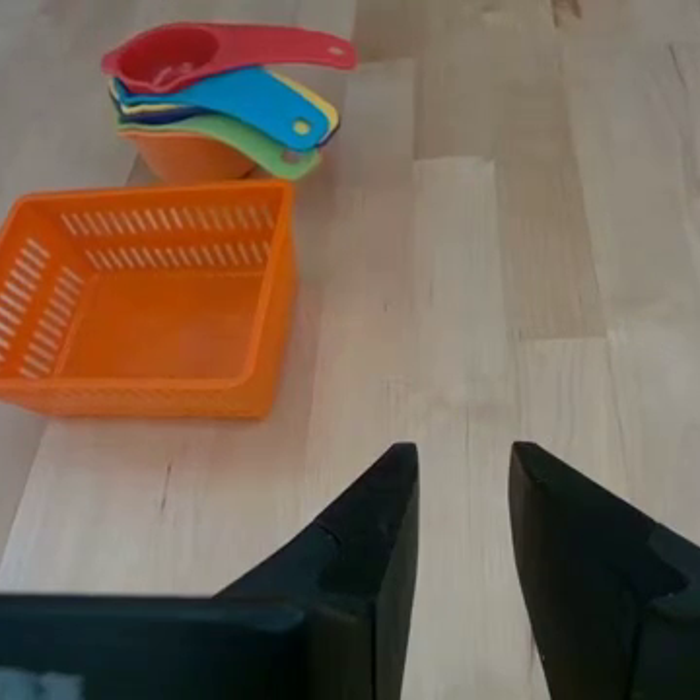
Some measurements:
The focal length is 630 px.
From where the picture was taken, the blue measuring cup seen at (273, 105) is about 333 mm away.
